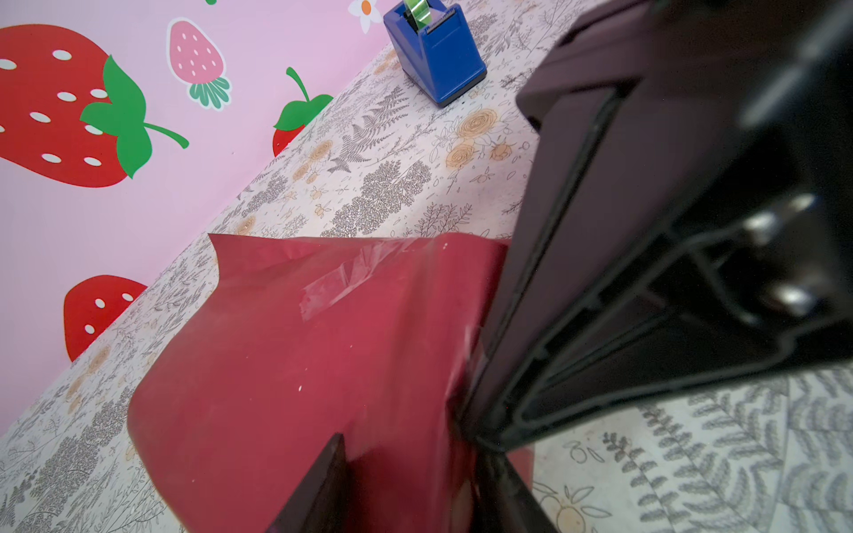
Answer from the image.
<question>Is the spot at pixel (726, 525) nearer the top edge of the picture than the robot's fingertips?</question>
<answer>no</answer>
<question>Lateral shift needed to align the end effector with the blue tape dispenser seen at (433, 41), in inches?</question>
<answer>right: 0.9 inches</answer>
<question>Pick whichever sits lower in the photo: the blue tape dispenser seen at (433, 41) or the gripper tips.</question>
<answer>the gripper tips</answer>
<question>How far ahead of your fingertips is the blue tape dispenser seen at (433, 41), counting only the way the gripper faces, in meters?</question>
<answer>approx. 0.298 meters</answer>
